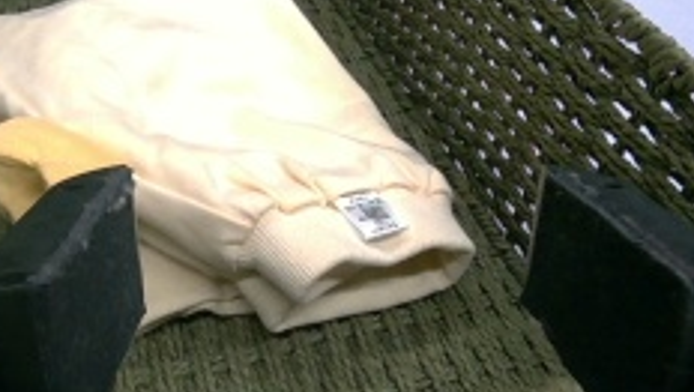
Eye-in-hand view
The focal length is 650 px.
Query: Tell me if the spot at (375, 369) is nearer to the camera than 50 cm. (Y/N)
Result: Y.
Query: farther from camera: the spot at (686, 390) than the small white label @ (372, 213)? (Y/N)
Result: N.
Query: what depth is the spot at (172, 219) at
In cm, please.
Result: Measured from the camera, the spot at (172, 219) is 20.5 cm away.
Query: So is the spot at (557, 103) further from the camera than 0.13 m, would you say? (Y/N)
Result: Y.
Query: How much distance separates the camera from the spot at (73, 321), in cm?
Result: Measured from the camera, the spot at (73, 321) is 7.7 cm away.
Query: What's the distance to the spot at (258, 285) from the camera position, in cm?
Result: The camera is separated from the spot at (258, 285) by 21.8 cm.
